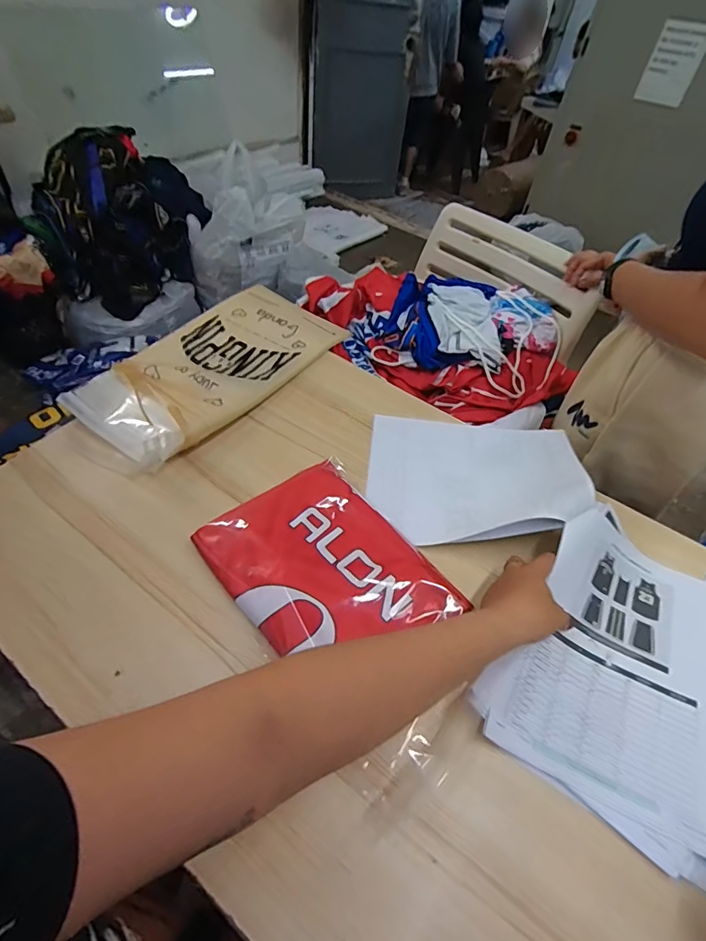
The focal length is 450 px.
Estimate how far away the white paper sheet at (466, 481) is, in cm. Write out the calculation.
Edge pixels: (367, 478), (595, 498)
Real size: about 31.5 cm
Apparent size = sqrt((595 - 367)^2 + (498 - 478)^2) = 229 px
Distance = focal length * real size / apparent size = 450 * 31.5 / 229 = 61.9 cm
